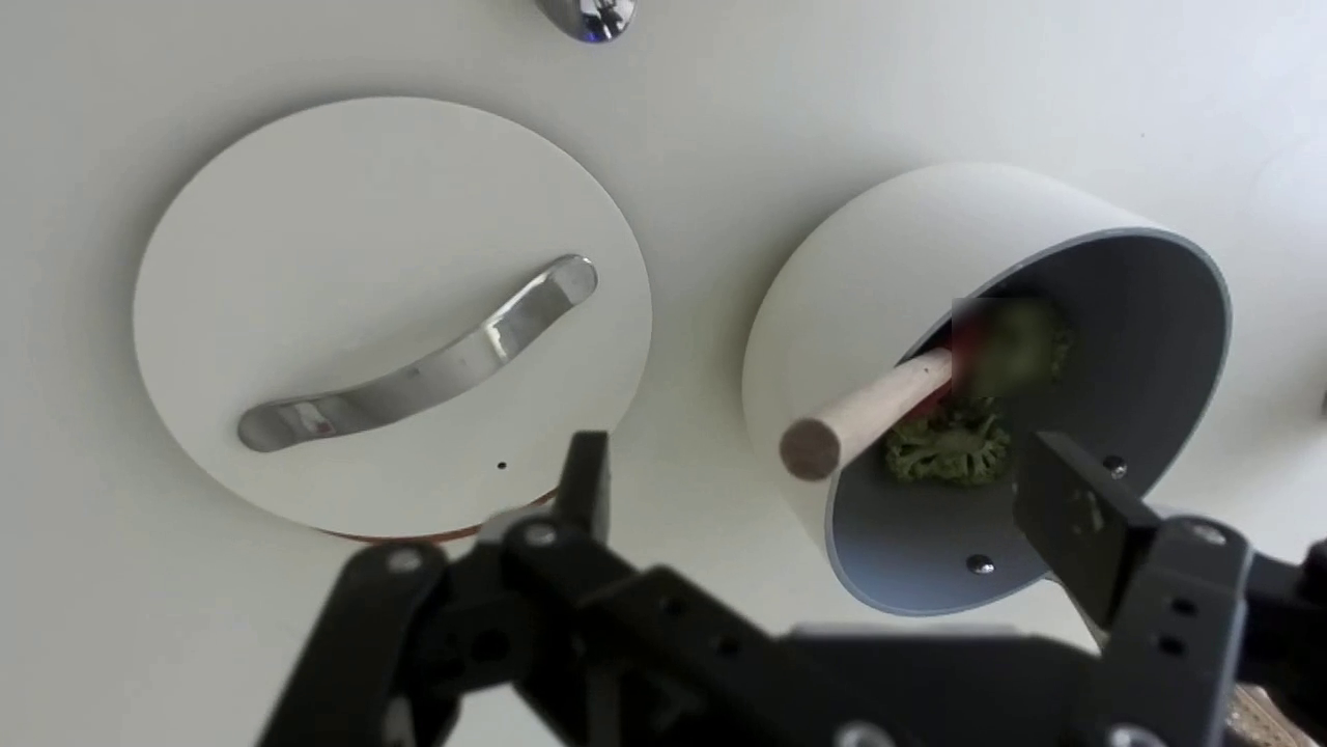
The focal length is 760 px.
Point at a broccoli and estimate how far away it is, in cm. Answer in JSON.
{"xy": [947, 447], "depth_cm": 42.9}
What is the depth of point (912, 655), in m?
0.092
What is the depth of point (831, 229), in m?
0.341
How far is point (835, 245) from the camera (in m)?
0.333
